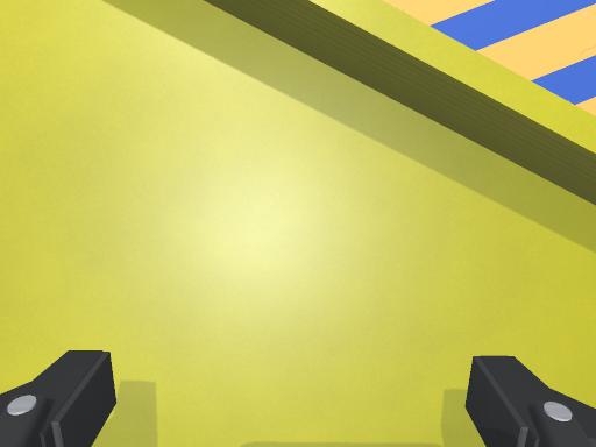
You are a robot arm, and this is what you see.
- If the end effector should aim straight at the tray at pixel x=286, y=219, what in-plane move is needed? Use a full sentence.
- To line the gripper up with the tray, it should move 0.2 cm left and 2.9 cm up.
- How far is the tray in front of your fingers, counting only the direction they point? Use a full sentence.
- Only counting the approach direction, the tray is forward of the fingertip plane by 3.8 cm.
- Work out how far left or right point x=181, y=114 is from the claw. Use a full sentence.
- The horizontal offset in the image from the tool tip to point x=181, y=114 is 3.3 cm left.
